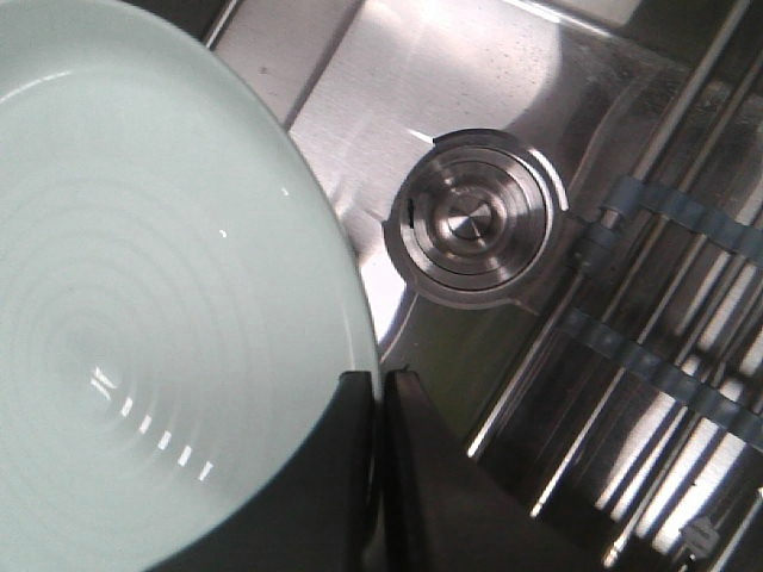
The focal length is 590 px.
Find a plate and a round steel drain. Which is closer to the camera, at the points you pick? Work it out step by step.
Plate: at (184, 312), depth: about 14.5 cm
Round steel drain: at (467, 229), depth: about 44.6 cm
Compare the depths: 14.5 < 44.6
Closer to the camera: plate
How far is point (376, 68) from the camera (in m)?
0.482
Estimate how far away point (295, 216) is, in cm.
13.4
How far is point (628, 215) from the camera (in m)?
0.235
